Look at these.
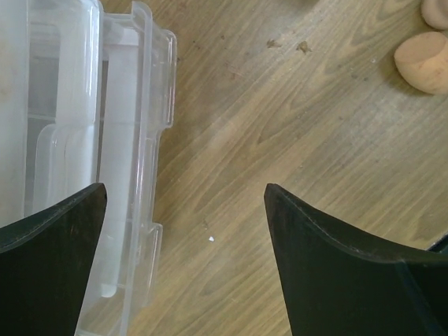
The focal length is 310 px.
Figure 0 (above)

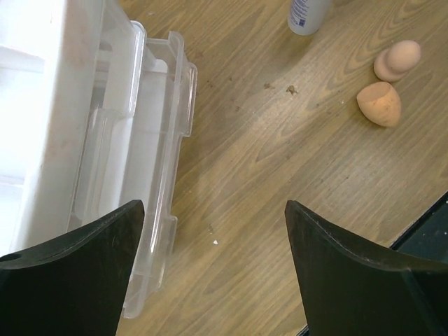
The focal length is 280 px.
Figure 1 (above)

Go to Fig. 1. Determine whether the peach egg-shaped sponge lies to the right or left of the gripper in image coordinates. right
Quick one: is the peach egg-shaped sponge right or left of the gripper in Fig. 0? right
